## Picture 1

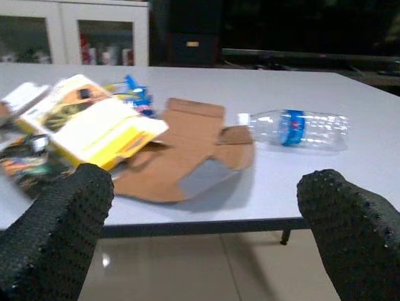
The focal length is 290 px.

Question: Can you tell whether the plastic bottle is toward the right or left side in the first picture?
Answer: right

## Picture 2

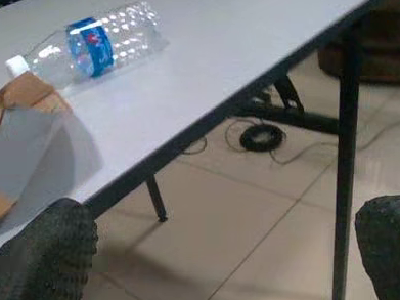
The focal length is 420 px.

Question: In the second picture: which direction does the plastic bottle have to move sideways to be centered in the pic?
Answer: right

